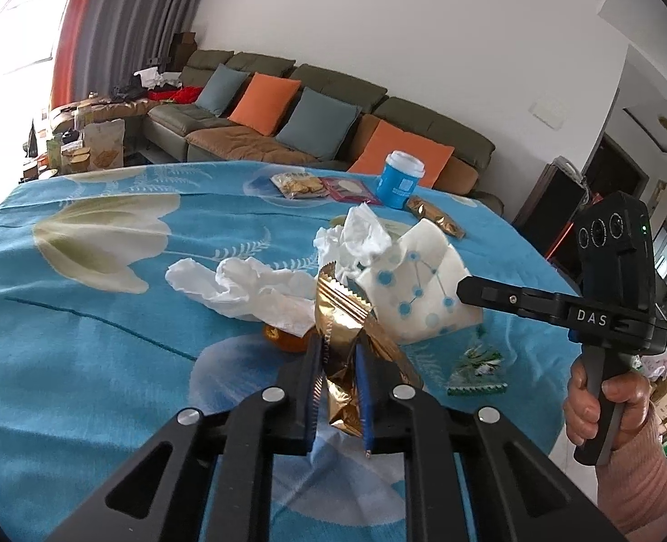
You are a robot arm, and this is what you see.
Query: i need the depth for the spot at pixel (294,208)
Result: Approx. 0.30 meters.
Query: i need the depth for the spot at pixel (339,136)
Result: Approx. 1.35 meters.
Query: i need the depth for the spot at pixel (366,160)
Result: Approx. 1.29 meters.
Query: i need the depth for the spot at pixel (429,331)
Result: Approx. 0.18 meters.
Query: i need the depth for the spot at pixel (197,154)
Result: Approx. 1.30 meters.
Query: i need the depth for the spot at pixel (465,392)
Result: Approx. 0.18 meters.
